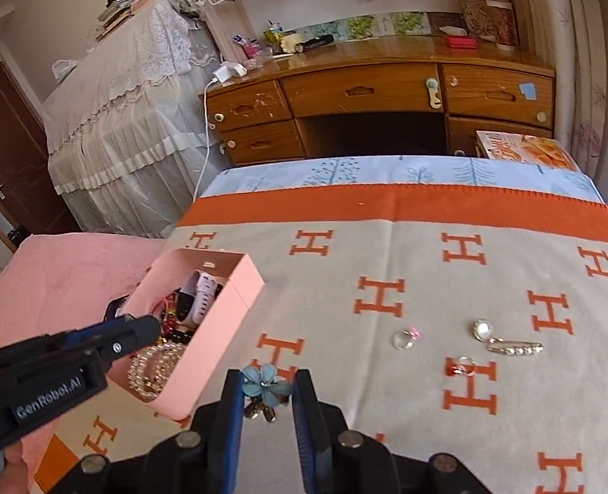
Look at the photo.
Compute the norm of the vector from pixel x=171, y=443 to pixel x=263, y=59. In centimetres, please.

137.4 centimetres

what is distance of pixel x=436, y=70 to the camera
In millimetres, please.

715 millimetres

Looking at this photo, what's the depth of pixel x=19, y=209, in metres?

2.109 metres

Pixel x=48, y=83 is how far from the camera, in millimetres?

1816 millimetres

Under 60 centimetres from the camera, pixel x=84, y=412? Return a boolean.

true

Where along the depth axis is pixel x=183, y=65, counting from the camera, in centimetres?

107.5 centimetres

